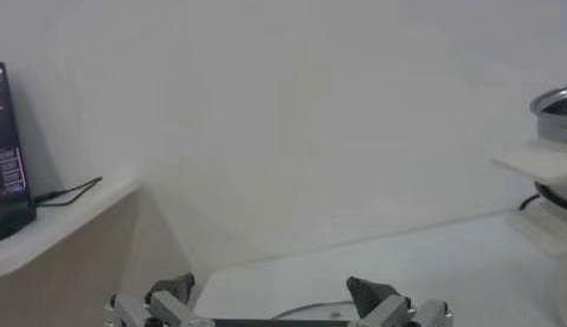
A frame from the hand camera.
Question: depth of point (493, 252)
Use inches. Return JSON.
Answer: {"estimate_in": 21.4}

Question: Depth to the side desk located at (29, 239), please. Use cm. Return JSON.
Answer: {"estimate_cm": 42.8}

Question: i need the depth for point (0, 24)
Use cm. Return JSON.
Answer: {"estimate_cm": 66.8}

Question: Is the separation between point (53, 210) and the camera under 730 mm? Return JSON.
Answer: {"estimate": true}

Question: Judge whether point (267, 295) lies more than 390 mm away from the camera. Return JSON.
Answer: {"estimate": true}

